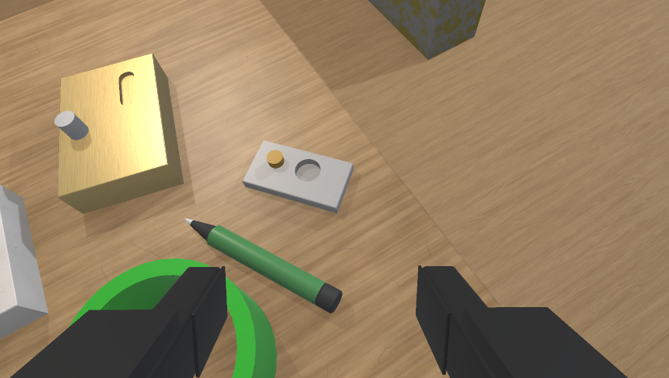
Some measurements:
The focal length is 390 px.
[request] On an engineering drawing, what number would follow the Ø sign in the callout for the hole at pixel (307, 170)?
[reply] approx. 0.017m
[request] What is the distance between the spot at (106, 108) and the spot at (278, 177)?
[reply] approx. 0.134m
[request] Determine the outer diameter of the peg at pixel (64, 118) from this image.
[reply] approx. 0.013m
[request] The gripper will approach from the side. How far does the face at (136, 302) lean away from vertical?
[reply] approx. 0 deg
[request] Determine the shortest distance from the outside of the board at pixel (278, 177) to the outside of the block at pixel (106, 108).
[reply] approx. 0.044m
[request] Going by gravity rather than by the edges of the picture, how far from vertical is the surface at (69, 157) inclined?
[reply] approx. 90 deg
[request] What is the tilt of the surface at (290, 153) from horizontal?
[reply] approx. 0 deg
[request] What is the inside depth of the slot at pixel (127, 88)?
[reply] approx. 0.004m
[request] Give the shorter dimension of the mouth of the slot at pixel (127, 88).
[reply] approx. 0.012m
